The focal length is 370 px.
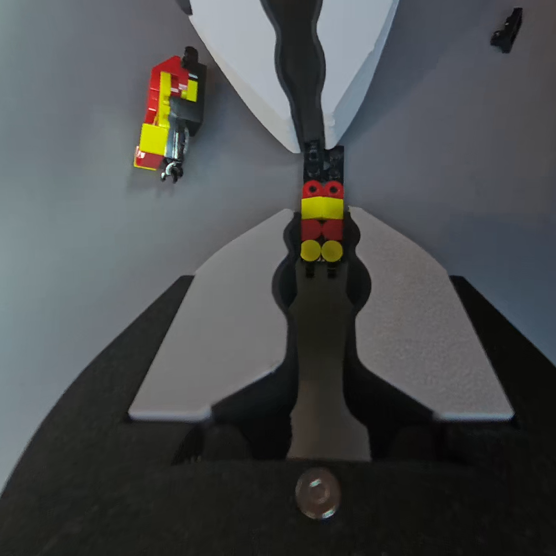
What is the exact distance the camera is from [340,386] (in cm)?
14.0

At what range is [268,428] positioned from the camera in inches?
5.54

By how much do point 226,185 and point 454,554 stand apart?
13.5cm

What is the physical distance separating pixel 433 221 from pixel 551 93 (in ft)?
0.251

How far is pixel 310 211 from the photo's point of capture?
135 mm

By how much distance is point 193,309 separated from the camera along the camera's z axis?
0.089 m

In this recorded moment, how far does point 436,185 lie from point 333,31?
70 mm

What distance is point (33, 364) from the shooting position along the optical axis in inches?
6.15

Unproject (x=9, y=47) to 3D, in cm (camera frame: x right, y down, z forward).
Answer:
(-11.7, -10.4, 16.9)

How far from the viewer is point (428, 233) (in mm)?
139

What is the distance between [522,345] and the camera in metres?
0.071

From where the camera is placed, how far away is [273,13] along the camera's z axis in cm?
10.5

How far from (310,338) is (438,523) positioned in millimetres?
95

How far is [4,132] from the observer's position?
166mm

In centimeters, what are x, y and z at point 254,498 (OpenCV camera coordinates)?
(-0.2, 2.9, 5.3)

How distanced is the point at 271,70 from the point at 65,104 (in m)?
0.101

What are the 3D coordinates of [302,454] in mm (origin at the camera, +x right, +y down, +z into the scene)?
(10, 62, 140)
